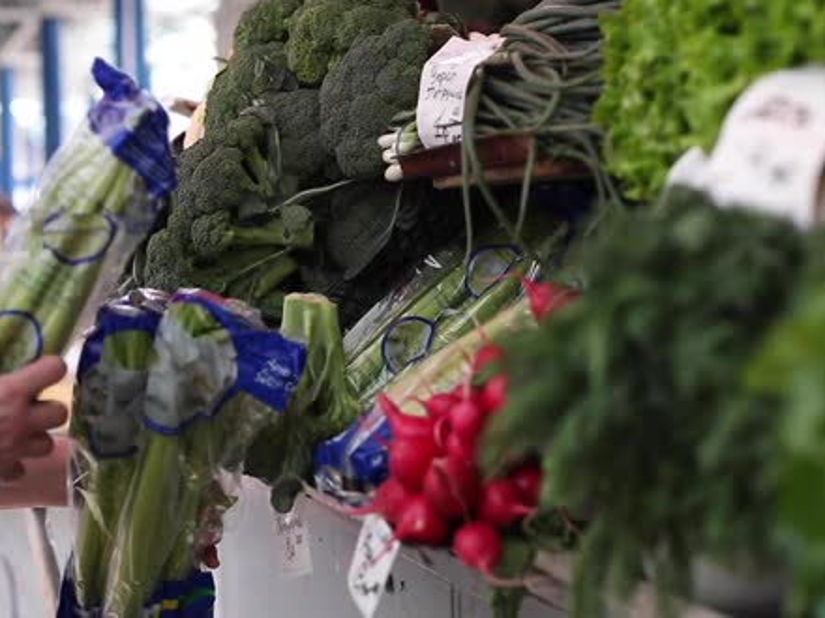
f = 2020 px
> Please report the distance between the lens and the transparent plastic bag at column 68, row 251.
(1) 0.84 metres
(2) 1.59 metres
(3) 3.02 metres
2
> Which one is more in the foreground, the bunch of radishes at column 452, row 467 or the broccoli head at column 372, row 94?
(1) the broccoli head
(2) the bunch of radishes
2
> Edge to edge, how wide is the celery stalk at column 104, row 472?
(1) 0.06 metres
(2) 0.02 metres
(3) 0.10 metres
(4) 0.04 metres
4
